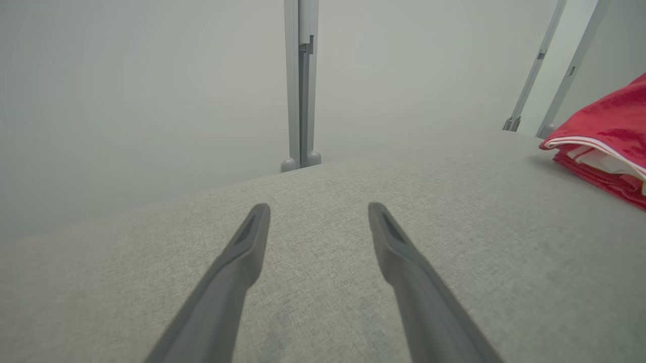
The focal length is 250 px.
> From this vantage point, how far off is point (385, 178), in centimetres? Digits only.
29
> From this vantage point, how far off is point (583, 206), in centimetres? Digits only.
26
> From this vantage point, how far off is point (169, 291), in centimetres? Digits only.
15
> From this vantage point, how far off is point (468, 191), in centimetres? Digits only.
27
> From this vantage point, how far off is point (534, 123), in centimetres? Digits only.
101
